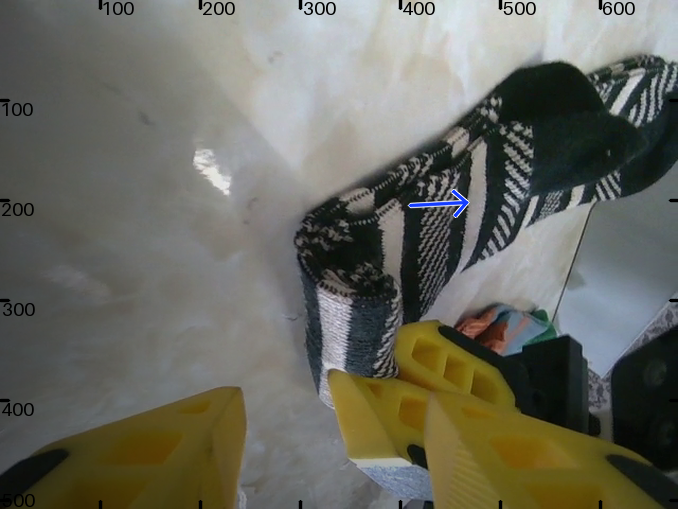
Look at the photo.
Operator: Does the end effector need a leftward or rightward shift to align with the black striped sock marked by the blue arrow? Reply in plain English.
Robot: Right.
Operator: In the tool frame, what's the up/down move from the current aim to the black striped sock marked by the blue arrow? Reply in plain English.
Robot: I'd say 2.1 cm up.
